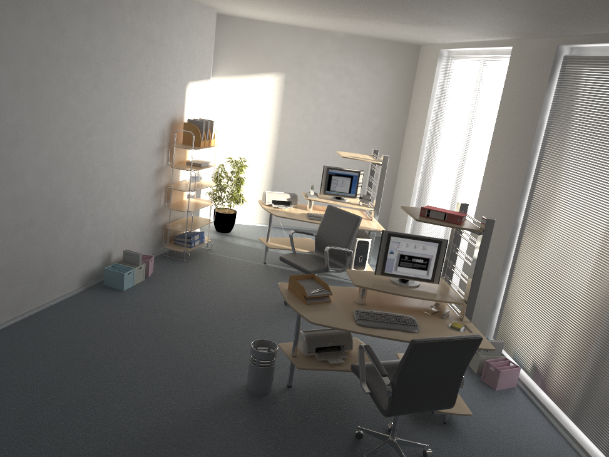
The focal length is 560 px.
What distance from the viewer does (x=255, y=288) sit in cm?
624

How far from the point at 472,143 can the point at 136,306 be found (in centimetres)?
427

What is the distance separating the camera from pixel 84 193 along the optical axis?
5.37m

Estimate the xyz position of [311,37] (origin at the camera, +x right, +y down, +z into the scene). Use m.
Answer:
(0.10, -2.75, 7.98)

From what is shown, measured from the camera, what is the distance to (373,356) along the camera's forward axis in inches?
137

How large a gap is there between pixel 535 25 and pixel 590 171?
1.22m

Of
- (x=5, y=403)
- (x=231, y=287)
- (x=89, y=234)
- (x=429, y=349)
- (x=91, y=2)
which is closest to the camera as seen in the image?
(x=429, y=349)

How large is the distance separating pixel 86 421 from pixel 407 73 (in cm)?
658

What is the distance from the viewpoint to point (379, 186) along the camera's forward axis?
681cm

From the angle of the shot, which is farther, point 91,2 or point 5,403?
point 91,2

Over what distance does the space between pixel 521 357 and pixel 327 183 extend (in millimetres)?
3103

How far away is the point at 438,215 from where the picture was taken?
419cm

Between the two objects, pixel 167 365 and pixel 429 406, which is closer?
pixel 429 406

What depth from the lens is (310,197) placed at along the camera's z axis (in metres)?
6.98

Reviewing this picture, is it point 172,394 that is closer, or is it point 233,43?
point 172,394

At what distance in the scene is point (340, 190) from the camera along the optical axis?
277 inches

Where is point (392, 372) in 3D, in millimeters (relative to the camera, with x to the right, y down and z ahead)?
(600, 981, 3766)

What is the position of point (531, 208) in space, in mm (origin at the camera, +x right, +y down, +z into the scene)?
(2108, -189, 5141)

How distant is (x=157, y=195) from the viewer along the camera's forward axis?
6594 mm

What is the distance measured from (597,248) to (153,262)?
4.46 metres

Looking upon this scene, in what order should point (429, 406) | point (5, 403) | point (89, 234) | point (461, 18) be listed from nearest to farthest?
1. point (429, 406)
2. point (5, 403)
3. point (461, 18)
4. point (89, 234)

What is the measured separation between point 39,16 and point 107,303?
2.61 m

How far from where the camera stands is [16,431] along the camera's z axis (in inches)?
139
